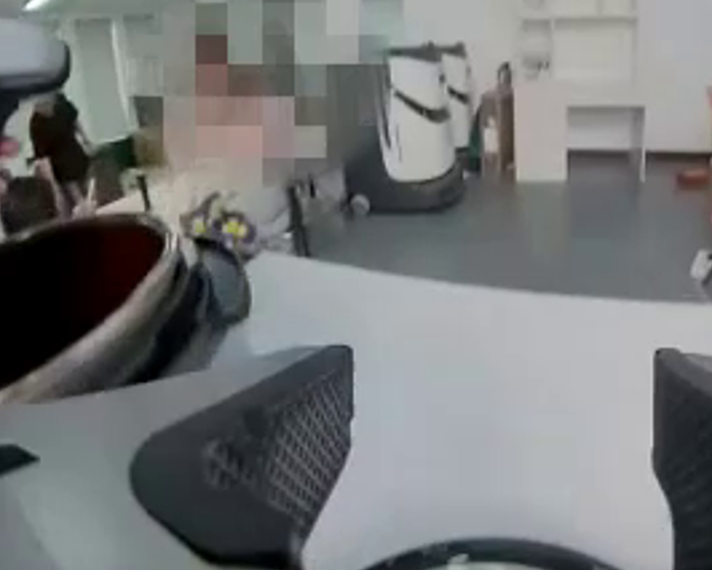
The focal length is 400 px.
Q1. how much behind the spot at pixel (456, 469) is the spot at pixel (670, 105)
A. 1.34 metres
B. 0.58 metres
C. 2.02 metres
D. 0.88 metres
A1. C

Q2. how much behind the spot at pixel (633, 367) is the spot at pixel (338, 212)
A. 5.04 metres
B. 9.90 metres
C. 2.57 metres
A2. C

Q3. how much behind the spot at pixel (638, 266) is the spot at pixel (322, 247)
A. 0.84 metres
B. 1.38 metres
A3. A

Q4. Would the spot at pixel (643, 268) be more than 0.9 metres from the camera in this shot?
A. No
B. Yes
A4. B

